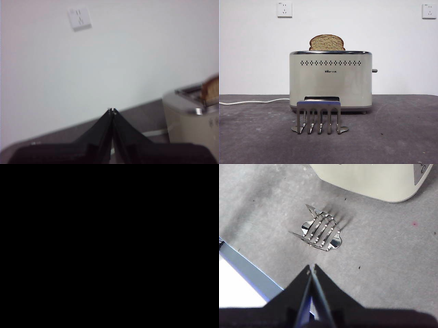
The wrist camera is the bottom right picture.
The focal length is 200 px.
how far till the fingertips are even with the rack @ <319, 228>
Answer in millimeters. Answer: 333 millimetres
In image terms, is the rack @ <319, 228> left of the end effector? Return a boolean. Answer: false
